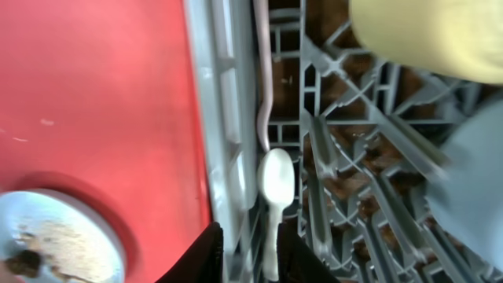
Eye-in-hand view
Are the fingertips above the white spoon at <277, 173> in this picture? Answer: no
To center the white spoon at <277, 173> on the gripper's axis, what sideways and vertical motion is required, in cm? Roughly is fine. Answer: 2 centimeters right; 3 centimeters down
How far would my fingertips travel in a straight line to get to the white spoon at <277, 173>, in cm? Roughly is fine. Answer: approx. 9 centimeters
